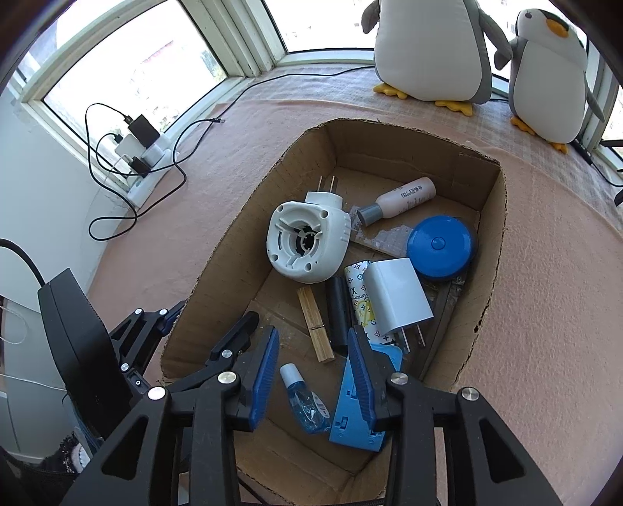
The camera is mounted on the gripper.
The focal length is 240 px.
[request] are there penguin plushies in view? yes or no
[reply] Yes, by the windows.
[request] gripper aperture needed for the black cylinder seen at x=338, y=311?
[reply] Approx. 1.7 cm.
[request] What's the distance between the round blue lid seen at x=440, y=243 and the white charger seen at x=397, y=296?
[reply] Approx. 5.1 cm.
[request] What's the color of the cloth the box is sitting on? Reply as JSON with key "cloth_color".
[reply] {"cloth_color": "pink"}
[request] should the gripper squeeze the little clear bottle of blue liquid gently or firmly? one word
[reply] Gently
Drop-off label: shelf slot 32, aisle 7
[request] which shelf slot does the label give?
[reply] The label gives shelf slot 32.
